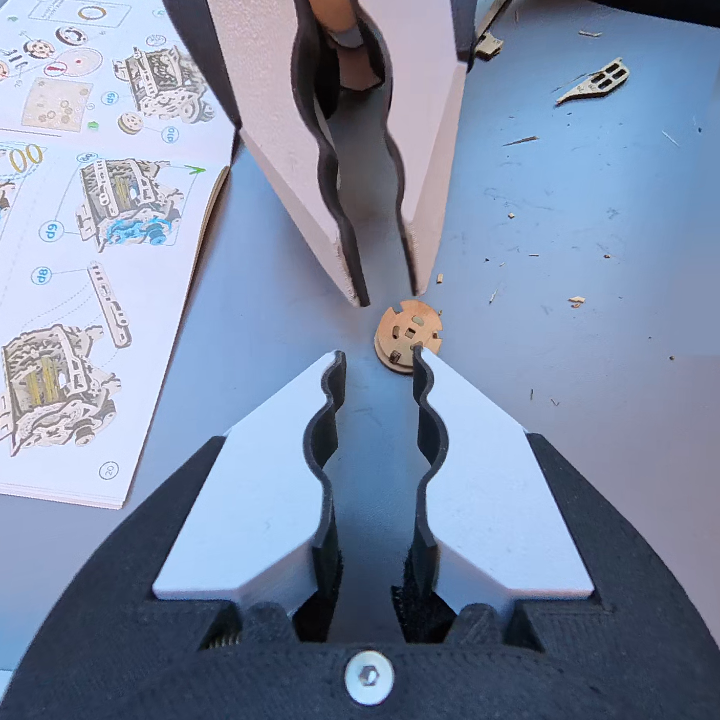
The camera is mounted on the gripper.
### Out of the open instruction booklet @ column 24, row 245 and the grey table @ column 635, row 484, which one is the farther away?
the open instruction booklet

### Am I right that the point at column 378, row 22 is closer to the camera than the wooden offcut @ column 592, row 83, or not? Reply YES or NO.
YES

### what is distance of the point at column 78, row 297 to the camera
17.5 cm

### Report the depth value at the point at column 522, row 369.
16.1 cm

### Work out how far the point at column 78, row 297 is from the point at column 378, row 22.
14.7 cm

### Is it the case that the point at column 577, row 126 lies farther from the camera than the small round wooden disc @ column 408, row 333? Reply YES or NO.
YES

